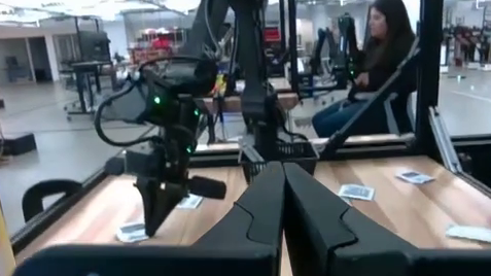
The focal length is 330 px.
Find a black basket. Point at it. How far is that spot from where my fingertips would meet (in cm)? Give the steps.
Where the fingertips would meet: at (287, 182), depth ≈ 11.0 cm
Black basket: at (296, 152), depth ≈ 69.7 cm
Ahead = object depth − fingertip depth = 69.7 − 11.0 = 58.7 cm
Right of the fingertips ≈ 7.3 cm
Down from the fingertips ≈ 4.0 cm
Total distance = √(ahead² + right² + down²) = √(58.7² + 7.3² + 4.0²) = 59.3 cm
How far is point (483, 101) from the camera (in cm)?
320.7
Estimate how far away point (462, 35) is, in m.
4.285
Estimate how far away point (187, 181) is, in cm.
48.8
